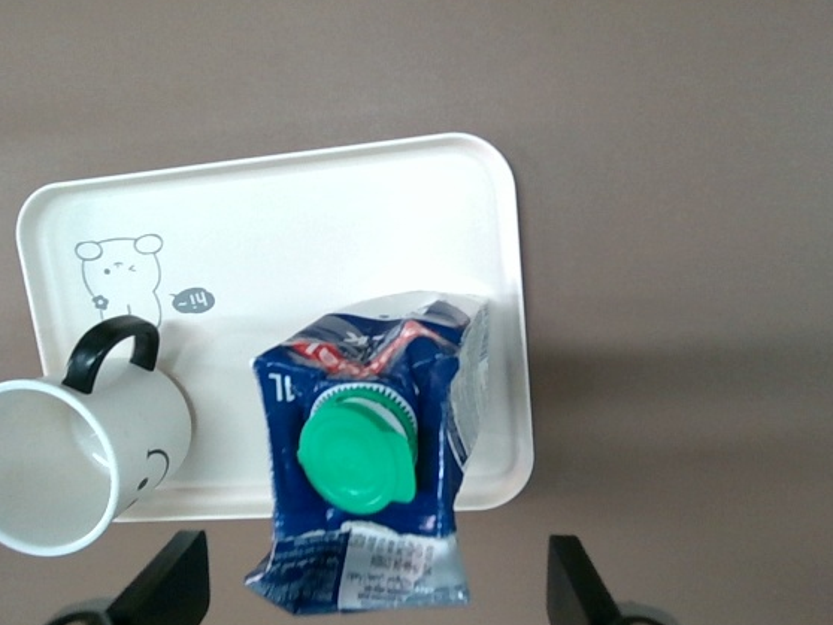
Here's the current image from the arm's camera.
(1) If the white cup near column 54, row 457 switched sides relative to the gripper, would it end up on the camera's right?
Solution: Yes.
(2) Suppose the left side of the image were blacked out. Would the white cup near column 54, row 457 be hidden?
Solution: Yes.
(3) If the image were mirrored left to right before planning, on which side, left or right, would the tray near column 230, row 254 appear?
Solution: Right.
